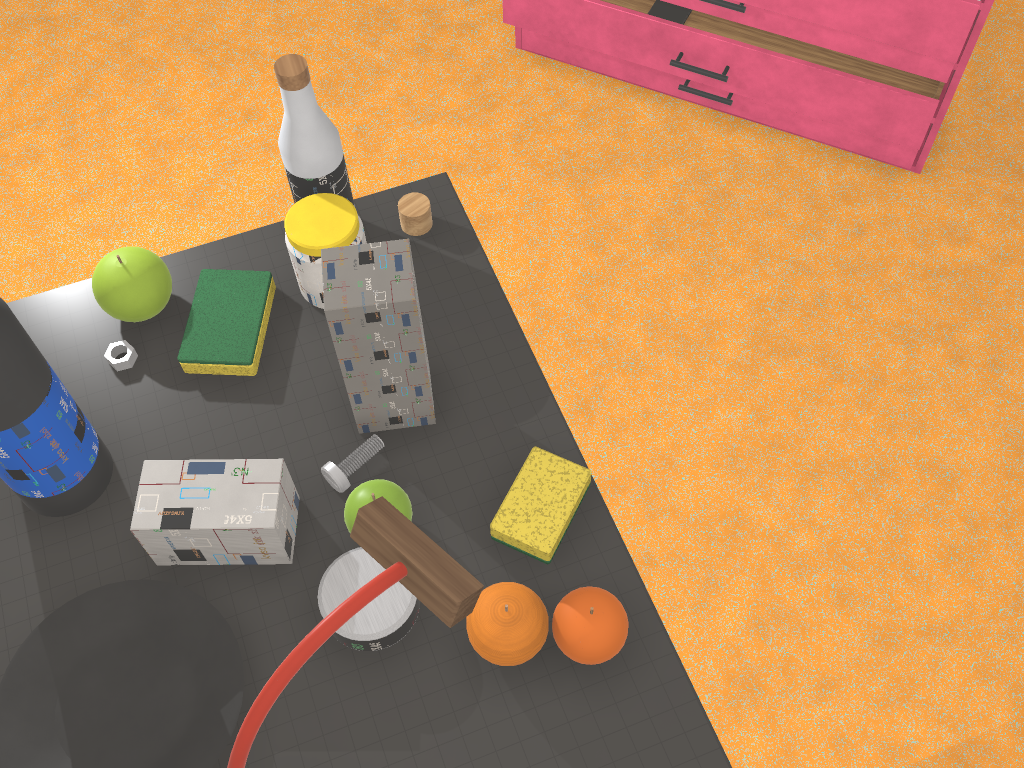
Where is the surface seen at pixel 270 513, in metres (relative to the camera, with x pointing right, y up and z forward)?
(-0.203, -0.109, 0.914)

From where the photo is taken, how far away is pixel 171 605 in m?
0.939

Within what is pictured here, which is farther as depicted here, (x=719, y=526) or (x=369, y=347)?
(x=719, y=526)

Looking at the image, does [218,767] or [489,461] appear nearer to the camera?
[218,767]

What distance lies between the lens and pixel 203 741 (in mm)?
879

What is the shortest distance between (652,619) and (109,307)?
0.605 m

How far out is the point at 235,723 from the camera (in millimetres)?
878

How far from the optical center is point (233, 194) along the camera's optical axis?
6.952 feet

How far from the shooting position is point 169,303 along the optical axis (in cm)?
113.0

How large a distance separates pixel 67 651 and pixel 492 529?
0.376 metres

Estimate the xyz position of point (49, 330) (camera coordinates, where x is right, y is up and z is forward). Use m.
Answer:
(-0.475, 0.055, 1.115)

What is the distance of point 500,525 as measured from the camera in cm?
95.9

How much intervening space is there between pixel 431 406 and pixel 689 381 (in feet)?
3.060

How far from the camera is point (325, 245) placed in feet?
3.400

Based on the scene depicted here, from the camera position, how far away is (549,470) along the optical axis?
98.7 centimetres

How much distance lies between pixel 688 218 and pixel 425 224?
39.66 inches

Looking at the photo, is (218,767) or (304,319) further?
(304,319)
